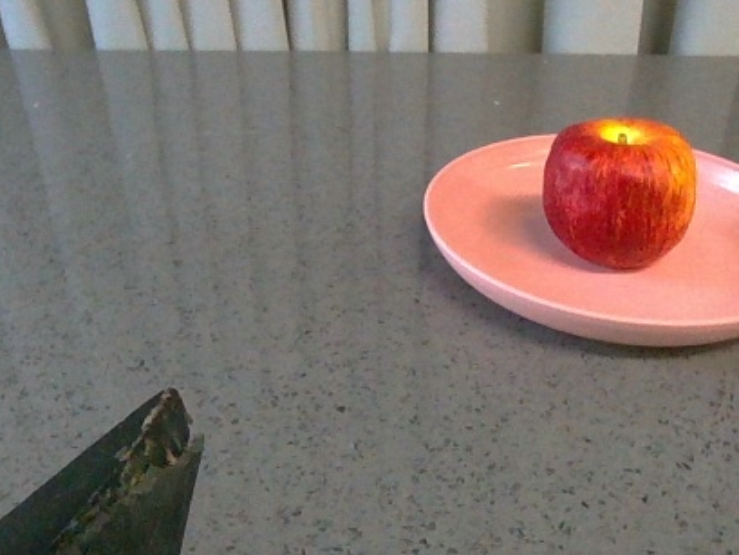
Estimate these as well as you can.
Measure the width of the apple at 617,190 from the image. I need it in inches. It measures about 2.7 inches.
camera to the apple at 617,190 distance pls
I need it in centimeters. 31.3 centimeters from the camera.
